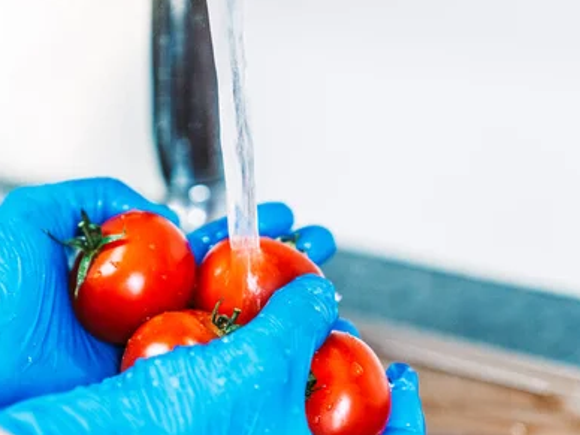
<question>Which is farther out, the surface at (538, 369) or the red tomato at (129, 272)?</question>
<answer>Probably the surface at (538, 369).</answer>
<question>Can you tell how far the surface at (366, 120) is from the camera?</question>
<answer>It's about 0.765 metres away.</answer>
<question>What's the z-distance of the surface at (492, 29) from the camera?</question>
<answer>It's about 0.690 metres away.</answer>
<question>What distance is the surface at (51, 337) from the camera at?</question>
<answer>Approximately 0.605 metres.</answer>
